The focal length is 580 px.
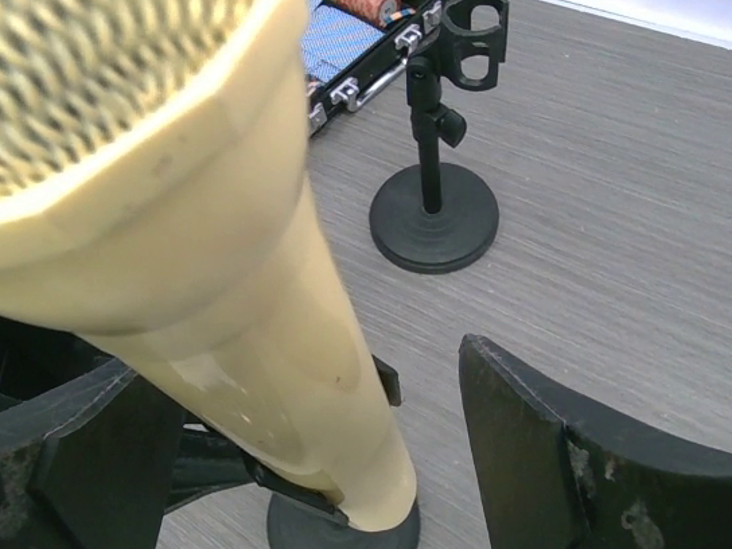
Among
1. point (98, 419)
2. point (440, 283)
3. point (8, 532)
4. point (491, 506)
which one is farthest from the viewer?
point (440, 283)

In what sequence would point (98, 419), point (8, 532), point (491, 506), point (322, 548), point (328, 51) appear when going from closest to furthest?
point (8, 532) → point (98, 419) → point (491, 506) → point (322, 548) → point (328, 51)

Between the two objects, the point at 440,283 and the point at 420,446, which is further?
the point at 440,283

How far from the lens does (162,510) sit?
0.124 metres

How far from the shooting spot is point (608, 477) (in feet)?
0.233

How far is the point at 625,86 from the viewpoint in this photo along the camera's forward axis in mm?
585

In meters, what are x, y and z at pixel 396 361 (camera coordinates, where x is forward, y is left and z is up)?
(0.471, -0.024, -0.070)

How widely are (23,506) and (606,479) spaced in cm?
7.1

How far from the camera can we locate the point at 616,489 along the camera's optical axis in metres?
0.069

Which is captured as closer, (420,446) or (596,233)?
(420,446)

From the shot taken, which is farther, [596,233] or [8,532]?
[596,233]

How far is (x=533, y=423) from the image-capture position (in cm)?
9.6

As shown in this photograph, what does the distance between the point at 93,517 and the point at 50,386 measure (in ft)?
0.358

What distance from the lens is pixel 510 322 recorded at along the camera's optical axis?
478 mm

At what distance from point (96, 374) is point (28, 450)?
0.124 ft

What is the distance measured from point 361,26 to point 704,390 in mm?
475

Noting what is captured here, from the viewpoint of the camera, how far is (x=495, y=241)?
51.6 cm

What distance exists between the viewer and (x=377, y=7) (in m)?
0.626

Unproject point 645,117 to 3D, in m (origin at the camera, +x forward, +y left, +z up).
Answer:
(0.564, -0.263, 0.148)

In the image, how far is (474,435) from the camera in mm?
136

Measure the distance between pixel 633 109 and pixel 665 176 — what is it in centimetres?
8.3

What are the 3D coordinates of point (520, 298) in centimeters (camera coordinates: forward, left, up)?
(48.8, -12.6, -2.0)

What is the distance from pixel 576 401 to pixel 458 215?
1.381 feet
